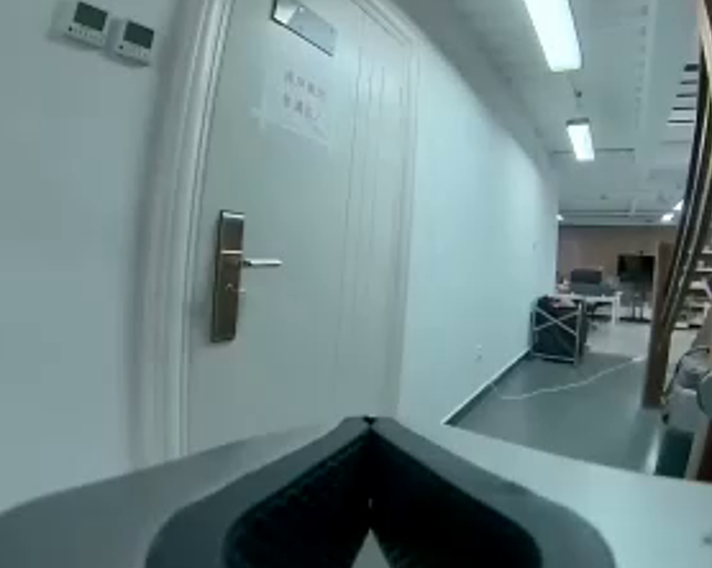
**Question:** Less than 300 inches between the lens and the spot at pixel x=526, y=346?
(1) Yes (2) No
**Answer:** (1) Yes

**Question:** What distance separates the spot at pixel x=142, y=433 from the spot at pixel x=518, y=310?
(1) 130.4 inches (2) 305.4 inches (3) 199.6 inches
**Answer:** (1) 130.4 inches

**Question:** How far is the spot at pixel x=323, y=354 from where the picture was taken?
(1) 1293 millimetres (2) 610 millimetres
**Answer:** (1) 1293 millimetres

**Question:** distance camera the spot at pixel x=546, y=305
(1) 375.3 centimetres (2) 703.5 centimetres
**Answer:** (1) 375.3 centimetres

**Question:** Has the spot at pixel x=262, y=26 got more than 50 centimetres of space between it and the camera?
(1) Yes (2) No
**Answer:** (1) Yes

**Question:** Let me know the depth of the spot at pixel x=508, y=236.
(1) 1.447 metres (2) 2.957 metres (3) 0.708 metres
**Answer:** (2) 2.957 metres

